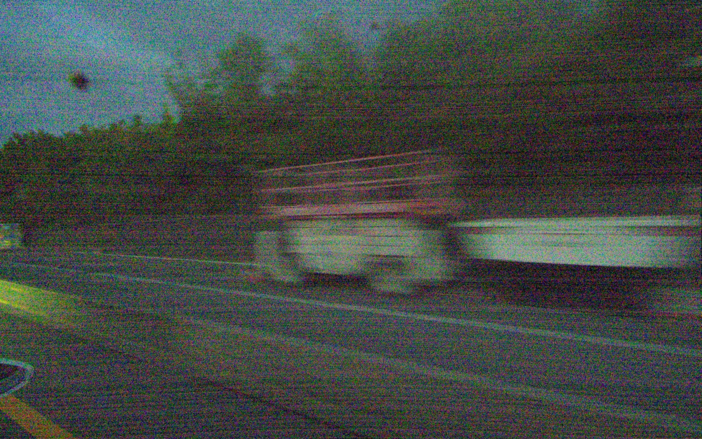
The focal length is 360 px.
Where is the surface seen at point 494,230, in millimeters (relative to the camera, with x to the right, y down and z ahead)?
(2778, 84, 6946)

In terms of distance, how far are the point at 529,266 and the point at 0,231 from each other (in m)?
33.9

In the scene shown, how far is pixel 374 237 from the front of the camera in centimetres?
849

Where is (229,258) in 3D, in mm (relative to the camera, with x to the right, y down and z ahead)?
(-4778, 1212, 14093)

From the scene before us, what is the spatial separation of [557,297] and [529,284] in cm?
51

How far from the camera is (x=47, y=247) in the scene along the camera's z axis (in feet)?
78.7

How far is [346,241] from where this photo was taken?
8.25 meters

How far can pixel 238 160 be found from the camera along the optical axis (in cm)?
2171

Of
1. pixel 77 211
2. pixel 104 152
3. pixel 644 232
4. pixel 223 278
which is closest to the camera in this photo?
pixel 644 232

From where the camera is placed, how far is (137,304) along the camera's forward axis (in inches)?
279

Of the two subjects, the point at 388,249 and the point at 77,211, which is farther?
the point at 77,211

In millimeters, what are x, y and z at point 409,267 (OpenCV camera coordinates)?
(1228, 850, 7588)

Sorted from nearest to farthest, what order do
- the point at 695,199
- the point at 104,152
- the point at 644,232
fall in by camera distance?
the point at 644,232 → the point at 695,199 → the point at 104,152

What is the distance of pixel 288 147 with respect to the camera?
16.8 m

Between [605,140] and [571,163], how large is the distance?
1703mm

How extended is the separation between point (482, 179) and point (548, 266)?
5.05 meters

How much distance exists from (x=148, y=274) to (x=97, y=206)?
15854 millimetres

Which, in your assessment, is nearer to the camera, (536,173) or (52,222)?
(536,173)

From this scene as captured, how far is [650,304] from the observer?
6.50 m

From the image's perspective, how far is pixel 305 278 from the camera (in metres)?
9.09

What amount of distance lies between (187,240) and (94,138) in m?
32.5

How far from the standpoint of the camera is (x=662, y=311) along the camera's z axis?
20.1ft
